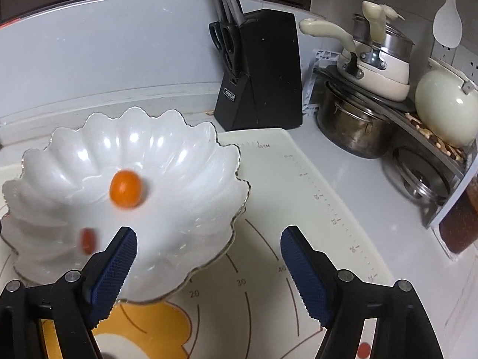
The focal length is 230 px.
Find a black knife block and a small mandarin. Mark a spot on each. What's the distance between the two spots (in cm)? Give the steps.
Black knife block: at (261, 96), depth ≈ 37.6 cm
Small mandarin: at (125, 185), depth ≈ 25.4 cm
Gap across the image ≈ 23.7 cm
Depth gap = 37.6 − 25.4 = 12.2 cm
Straight-line distance = √(gap across the image² + depth gap²) = √(23.7² + 12.2²) = 26.7 cm
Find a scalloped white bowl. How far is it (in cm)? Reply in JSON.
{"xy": [183, 222], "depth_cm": 25.7}
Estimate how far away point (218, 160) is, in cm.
27.9
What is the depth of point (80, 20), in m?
0.294
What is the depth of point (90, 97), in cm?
39.4
